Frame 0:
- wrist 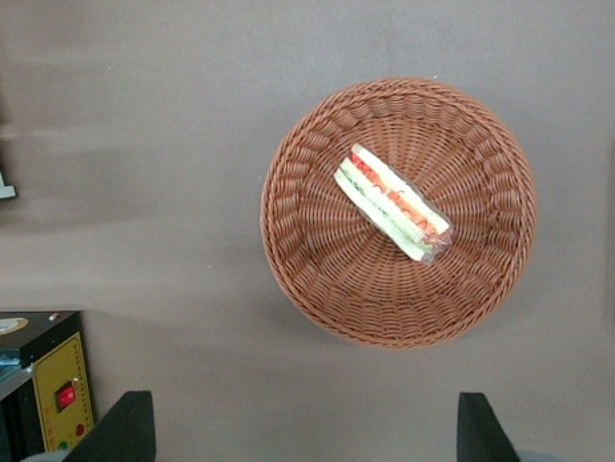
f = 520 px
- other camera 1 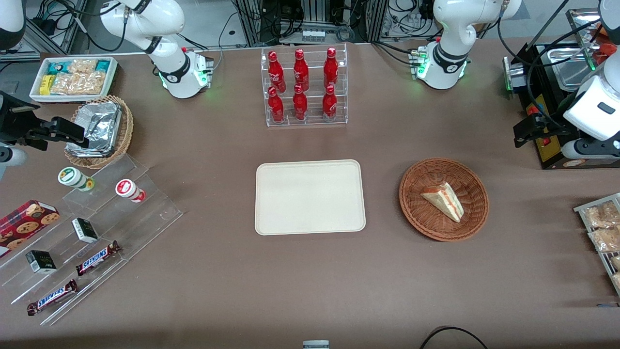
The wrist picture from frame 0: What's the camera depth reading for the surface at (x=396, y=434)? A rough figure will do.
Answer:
Roughly 653 millimeters.
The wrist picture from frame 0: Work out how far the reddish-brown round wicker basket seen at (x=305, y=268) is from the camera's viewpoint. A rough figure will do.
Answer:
Roughly 599 millimeters.
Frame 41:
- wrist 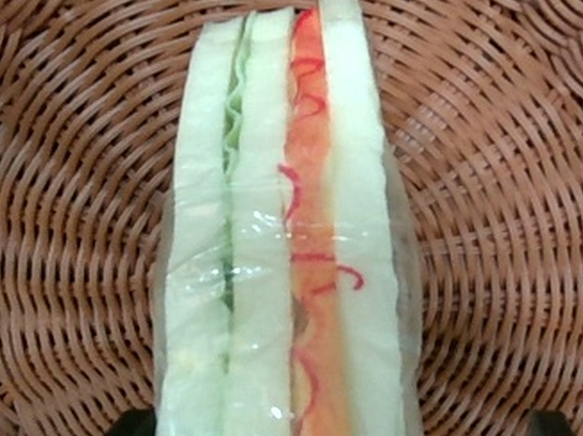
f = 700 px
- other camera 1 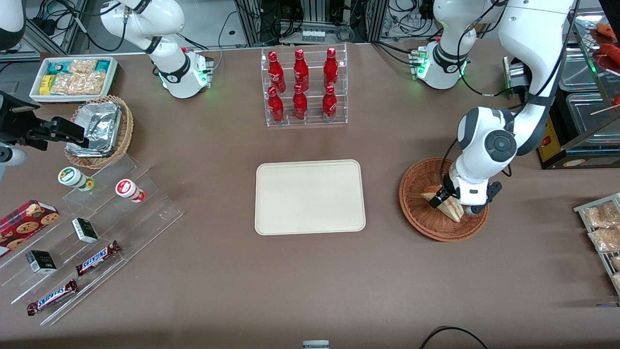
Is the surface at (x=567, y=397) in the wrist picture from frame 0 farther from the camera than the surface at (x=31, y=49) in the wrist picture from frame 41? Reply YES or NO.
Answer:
YES.
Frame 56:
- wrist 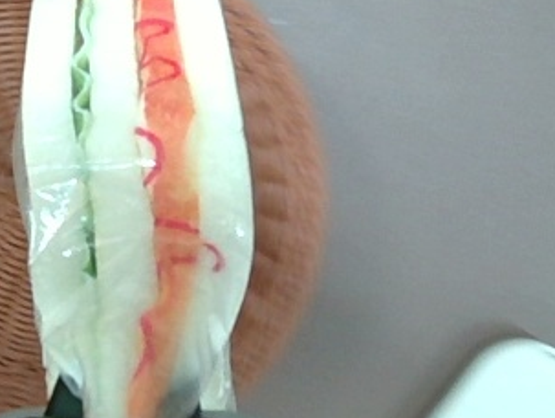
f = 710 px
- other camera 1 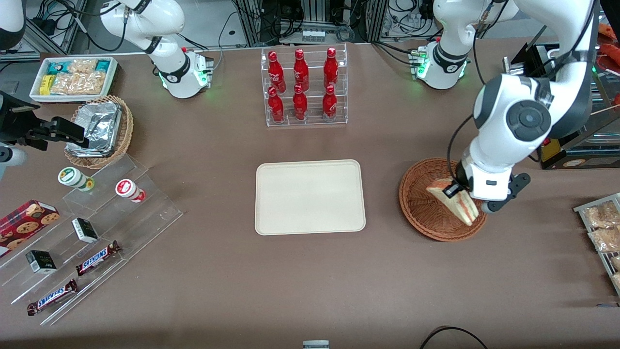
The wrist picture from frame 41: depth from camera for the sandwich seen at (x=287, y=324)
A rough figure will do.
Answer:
Roughly 136 millimeters.
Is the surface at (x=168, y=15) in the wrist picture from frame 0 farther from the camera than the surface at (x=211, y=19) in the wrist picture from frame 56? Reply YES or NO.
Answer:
YES.
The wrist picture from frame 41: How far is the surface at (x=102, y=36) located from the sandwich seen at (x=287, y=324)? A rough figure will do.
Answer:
Roughly 132 millimeters.
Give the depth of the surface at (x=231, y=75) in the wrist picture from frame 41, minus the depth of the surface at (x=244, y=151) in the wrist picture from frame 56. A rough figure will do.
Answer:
26 millimeters.
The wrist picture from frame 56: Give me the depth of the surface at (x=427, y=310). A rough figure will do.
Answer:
Roughly 439 millimeters.
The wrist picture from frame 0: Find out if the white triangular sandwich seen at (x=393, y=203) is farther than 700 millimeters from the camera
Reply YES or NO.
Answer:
NO.
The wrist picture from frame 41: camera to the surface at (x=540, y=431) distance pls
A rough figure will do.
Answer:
Roughly 132 millimeters.
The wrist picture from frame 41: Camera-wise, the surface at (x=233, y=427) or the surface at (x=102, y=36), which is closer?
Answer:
The surface at (x=233, y=427).
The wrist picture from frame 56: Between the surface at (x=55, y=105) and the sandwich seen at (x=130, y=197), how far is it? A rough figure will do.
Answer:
Roughly 26 millimeters.
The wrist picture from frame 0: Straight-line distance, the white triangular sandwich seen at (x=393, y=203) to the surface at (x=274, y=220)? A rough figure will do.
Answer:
Roughly 138 millimeters.
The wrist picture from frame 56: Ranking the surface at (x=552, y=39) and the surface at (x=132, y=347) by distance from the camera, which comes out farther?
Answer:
The surface at (x=552, y=39).
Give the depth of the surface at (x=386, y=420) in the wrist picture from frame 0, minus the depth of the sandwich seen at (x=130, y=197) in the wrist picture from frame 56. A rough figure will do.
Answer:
516 millimeters.
